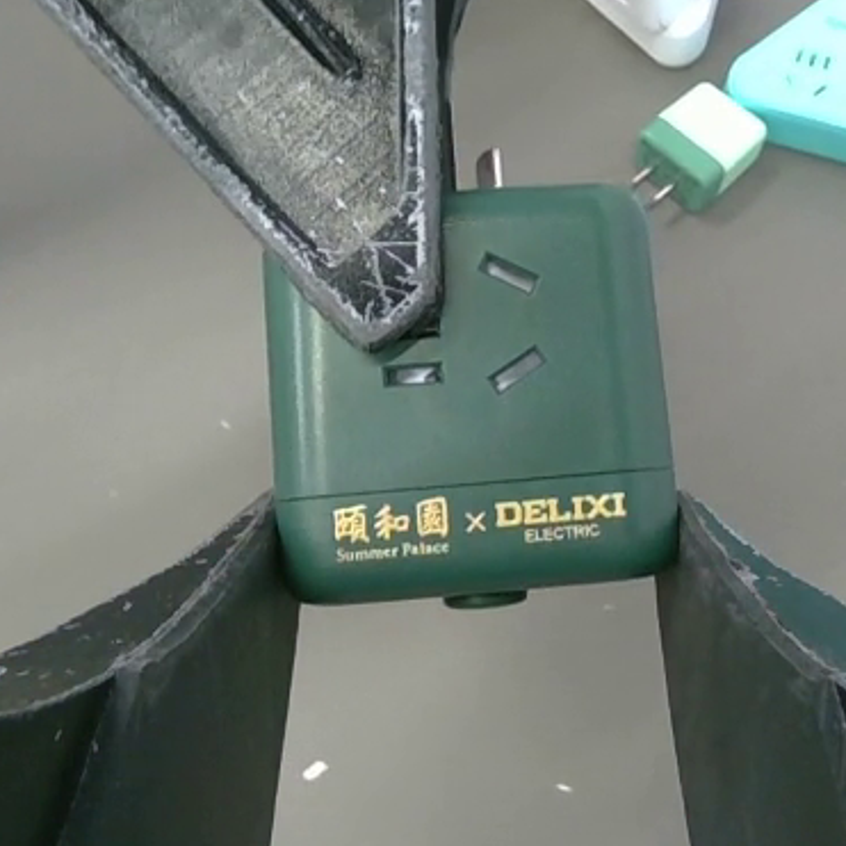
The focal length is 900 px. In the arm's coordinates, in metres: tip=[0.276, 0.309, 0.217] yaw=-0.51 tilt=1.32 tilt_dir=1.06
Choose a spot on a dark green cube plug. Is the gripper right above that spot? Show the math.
Dark green cube plug: pixel (480, 459)
Where the gripper would land: (486, 514)
Offset right in the picture ~ -0.001 m
Offset up in the picture ~ 0.000 m
Picture right, in the arm's axes = (cos(yaw), sin(yaw)) = (cos(-0.51), sin(-0.51)) = (0.873, -0.488)
Picture up, in the arm's axes = (-sin(yaw), cos(yaw)) = (0.488, 0.873)
Move = offset right * picture right + offset up * picture up = -0.001 * (0.873, -0.488) + 0.000 * (0.488, 0.873) = (-0.001, 0.000) m
Target = tip + move = (0.276, 0.309) + (-0.001, 0.000) = (0.275, 0.309) m
Length of the move = sqrt((-0.001)**2 + 0.000**2) = 0.001 m
Lined up (within 0.02 m)? 0.001 < 0.02, so yes
